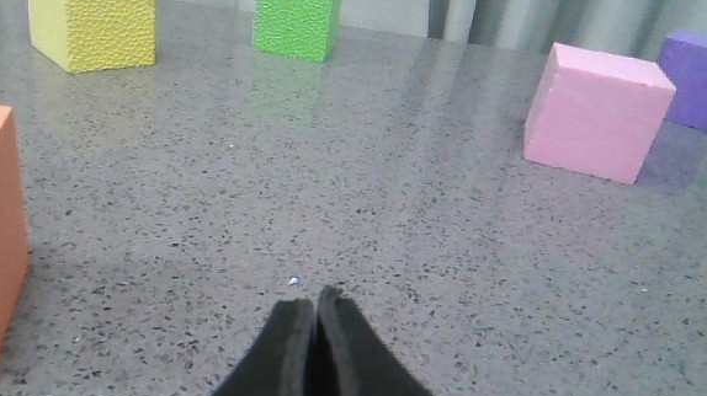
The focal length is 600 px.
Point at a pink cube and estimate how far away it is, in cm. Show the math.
Pixel: (601, 102)
Endpoints: (585, 172), (612, 55)
Size in the image = √((612 - 585)² + (172 - 55)²) = 120 px
Actual size ≈ 7.4 cm
Depth = focal length · actual size / size in the image = 600 · 7.4 / 120 = 37.0 cm
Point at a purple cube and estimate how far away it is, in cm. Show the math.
Pixel: (684, 51)
Endpoints: (682, 28), (682, 123)
Size in the image = 123 - 28 = 95 px
Actual size ≈ 7.6 cm
Depth = focal length · actual size / size in the image = 600 · 7.6 / 95 = 48.0 cm
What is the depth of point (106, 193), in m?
0.27
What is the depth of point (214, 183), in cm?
29.0
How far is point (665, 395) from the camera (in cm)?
20.5
